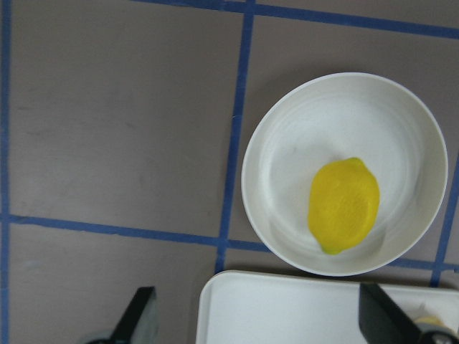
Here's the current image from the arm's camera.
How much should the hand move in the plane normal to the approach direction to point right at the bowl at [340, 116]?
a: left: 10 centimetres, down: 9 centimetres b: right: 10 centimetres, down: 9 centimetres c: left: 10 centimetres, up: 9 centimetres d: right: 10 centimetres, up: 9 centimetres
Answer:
d
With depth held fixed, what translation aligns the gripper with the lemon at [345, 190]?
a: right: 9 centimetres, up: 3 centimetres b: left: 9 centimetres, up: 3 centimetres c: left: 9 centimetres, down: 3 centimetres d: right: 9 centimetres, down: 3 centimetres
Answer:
a
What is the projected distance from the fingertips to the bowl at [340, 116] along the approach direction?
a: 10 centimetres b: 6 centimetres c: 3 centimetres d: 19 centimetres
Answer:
d
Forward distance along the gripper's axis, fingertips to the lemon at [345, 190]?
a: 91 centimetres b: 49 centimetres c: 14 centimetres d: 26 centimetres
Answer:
c
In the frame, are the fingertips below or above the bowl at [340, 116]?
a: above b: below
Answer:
b
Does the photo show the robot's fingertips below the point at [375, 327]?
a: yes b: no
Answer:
b
